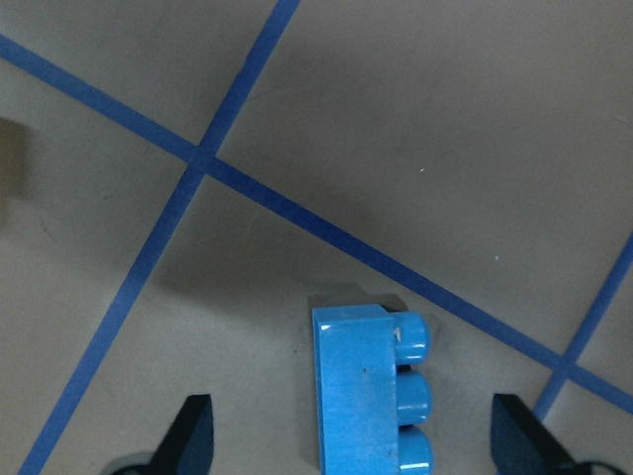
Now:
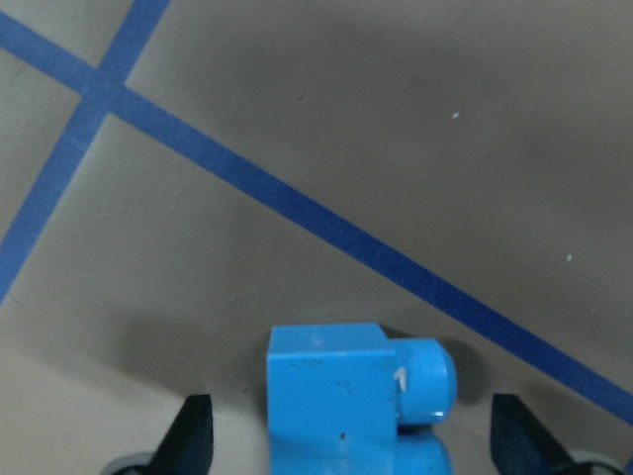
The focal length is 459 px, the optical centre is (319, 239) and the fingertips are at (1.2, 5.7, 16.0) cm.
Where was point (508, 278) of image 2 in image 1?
[459, 272]
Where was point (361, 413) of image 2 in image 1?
[375, 355]
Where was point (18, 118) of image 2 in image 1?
[147, 179]
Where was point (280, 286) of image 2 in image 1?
[316, 282]
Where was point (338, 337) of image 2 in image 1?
[357, 312]
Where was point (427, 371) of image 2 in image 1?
[413, 330]
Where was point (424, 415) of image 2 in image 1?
[412, 357]
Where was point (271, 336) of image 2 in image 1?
[312, 314]
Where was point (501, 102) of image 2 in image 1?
[450, 161]
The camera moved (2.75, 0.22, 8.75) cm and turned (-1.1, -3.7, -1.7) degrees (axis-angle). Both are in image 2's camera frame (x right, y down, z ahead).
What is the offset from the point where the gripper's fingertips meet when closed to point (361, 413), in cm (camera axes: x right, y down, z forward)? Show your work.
Same point in image 1: (375, 355)
Lens distortion: small
With the camera's turn undone = (375, 355) rotated by (1.1, 3.7, 1.7) degrees = (402, 349)
Disparity in y = 349 - 413 = -64 px
Pixels from centre = 349 - 239 = 110 px
Depth = (focal length * move down - pixels from centre * move ahead) / disparity = (459 * 0.22 - 110 * 8.75) / (-64) = (100.98 - 962.5) / (-64) = -861.52 / (-64) = 13.5 cm
Right of the camera = (x - centre x) * depth / focal length = (361 - 319) * 13.5 / 459 = 1.2 cm
Down from the camera = (y - centre y) * depth / focal length = (413 - 239) * 13.5 / 459 = 5.1 cm
Offset = (right, down, depth) - fingertips = (1.2, 5.1, 13.5) - (1.2, 5.7, 16.0) = (0.0, -0.6, -2.5) cm
Between the fingers? yes
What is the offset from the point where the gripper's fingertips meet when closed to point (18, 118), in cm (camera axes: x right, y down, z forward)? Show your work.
Same point in image 1: (147, 179)
Lens distortion: small
With the camera's turn undone = (147, 179) rotated by (1.1, 3.7, 1.7) degrees = (182, 167)
Disparity in x = 182 - 18 = 164 px
Pixels from centre = 182 - 319 = -137 px
Depth = (focal length * move right - pixels from centre * move ahead) / disparity = (459 * 2.75 - (-137) * 8.75) / 164 = (1262.25 - (-1198.75)) / 164 = 2461 / 164 = 15.0 cm
Right of the camera = (x - centre x) * depth / focal length = (18 - 319) * 15.0 / 459 = -9.8 cm
Down from the camera = (y - centre y) * depth / focal length = (118 - 239) * 15.0 / 459 = -4.0 cm
Offset = (right, down, depth) - fingertips = (-9.8, -4.0, 15.0) - (1.2, 5.7, 16.0) = (-11.0, -9.7, -1.0) cm
Between the fingers? no
